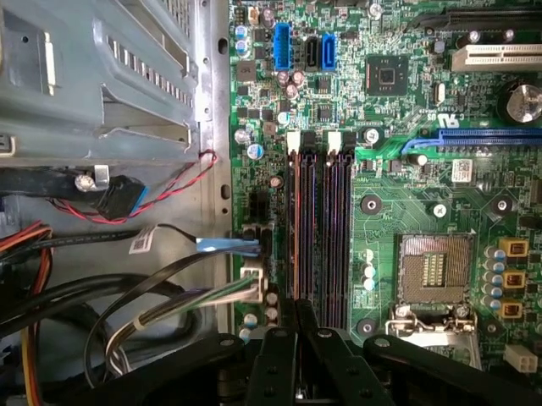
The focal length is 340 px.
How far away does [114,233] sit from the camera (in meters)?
0.208

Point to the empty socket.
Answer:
(436, 266)

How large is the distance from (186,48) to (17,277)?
0.178 m

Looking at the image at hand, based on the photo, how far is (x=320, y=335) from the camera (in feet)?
0.382

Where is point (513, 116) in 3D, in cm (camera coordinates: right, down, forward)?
(13.1, -4.9, 17.9)

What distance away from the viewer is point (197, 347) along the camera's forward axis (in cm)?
10.2

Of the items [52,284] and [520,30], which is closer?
[520,30]

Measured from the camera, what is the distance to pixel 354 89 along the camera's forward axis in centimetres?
18.4

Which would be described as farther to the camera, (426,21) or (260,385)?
(426,21)

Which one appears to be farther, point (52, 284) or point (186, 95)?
point (52, 284)

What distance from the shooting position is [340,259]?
0.624ft

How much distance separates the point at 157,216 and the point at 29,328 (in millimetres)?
86

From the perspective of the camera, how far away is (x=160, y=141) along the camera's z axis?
135 mm

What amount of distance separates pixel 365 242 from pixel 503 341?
10.6 cm

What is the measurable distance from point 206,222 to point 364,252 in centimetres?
9.7

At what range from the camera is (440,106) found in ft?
0.605

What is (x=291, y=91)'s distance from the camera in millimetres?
180

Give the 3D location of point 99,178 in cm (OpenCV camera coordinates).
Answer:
(-7.2, -1.2, 13.9)
